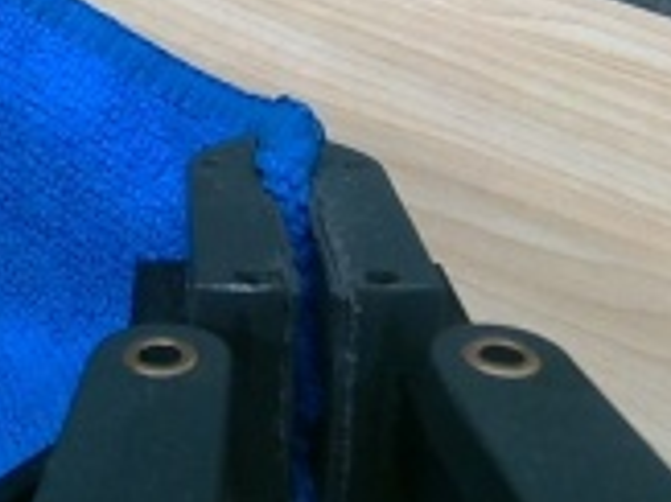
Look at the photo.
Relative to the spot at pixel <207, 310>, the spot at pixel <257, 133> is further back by 2.6 cm.
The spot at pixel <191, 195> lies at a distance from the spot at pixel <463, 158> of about 21.2 cm.
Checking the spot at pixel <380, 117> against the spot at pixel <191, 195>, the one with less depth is the spot at pixel <191, 195>.
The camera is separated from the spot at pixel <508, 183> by 28.7 cm.
